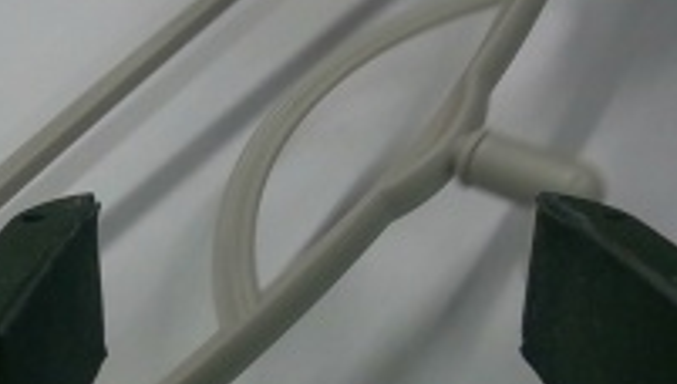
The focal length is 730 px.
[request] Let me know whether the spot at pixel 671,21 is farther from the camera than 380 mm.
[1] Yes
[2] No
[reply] [2] No
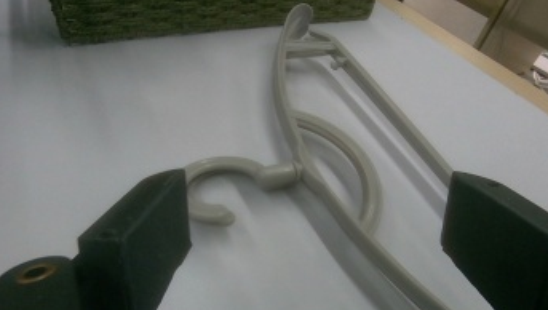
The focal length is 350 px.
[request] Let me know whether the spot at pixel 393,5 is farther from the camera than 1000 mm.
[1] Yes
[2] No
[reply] [2] No
